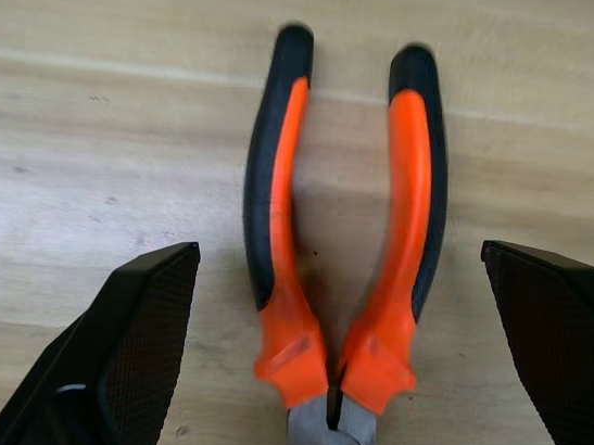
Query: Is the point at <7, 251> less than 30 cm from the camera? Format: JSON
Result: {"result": true}
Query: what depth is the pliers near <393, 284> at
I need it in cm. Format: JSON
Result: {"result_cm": 11.3}
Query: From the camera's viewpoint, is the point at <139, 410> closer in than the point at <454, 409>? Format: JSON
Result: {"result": true}
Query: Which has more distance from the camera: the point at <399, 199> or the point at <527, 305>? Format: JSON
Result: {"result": "point at <399, 199>"}
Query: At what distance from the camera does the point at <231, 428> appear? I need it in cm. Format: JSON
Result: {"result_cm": 12.1}
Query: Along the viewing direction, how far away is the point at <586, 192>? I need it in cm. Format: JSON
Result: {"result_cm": 14.0}
